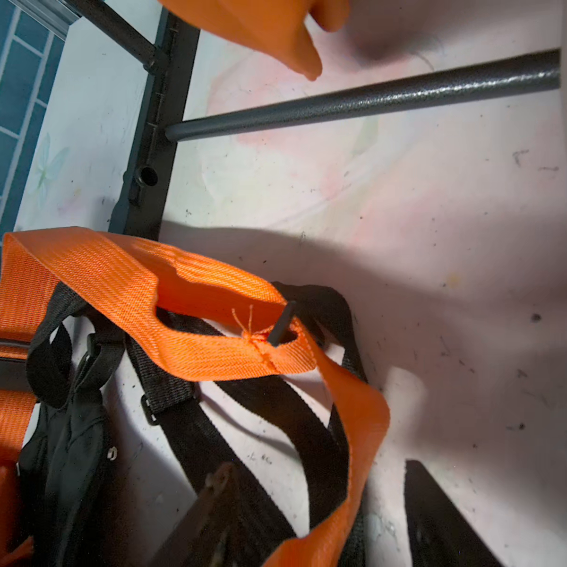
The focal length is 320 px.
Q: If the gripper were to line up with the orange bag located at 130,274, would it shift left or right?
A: From the hand's current position, the orange bag located at 130,274 is to the left.
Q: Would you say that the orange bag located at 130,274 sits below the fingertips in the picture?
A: No.
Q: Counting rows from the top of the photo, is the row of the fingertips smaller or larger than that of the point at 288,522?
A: The row number is smaller for the fingertips.
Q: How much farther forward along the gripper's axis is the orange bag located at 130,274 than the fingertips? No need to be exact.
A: Measured along the approach axis, the fingertips are short of the orange bag located at 130,274 by 11 cm.
